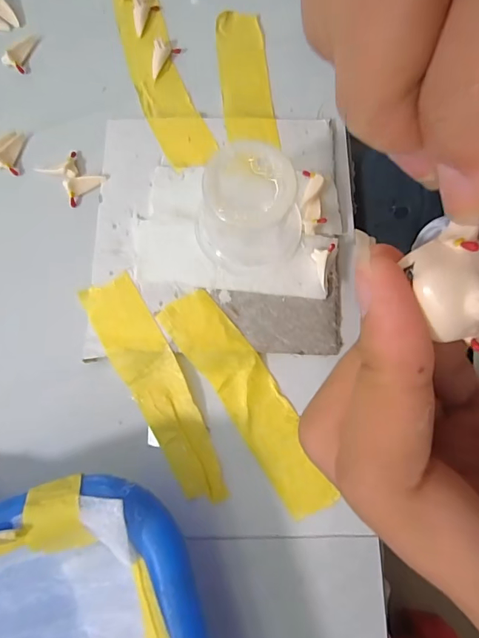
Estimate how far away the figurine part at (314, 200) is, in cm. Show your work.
Edge pixels: (312, 172), (312, 234)
True size ≈ 2.3 cm
Size in the image = 234 - 172 = 62 px
Focal length ≈ 420 px
Depth = focal length · true size / size in the image = 420 · 2.3 / 62 = 15.6 cm
